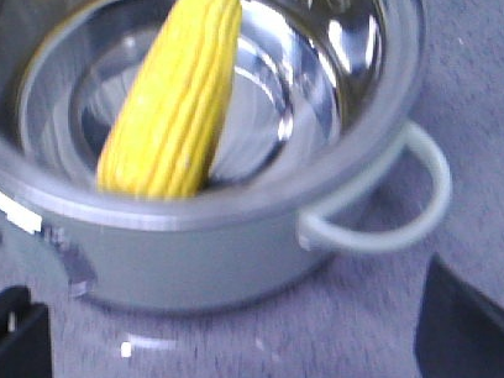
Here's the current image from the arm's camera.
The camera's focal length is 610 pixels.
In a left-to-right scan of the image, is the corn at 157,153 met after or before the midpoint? Before
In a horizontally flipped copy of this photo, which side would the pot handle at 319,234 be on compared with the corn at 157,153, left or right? Left
